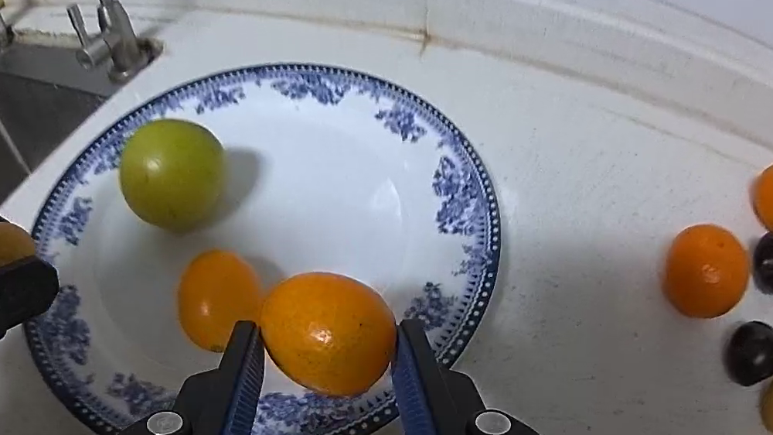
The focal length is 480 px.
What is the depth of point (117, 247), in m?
0.21
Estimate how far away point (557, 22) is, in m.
0.25
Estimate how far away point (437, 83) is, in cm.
27.4
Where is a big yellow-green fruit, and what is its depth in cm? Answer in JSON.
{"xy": [171, 170], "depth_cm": 18.8}
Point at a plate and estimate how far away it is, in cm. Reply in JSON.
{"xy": [352, 177], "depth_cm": 22.3}
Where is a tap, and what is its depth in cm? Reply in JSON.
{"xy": [116, 44], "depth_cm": 32.9}
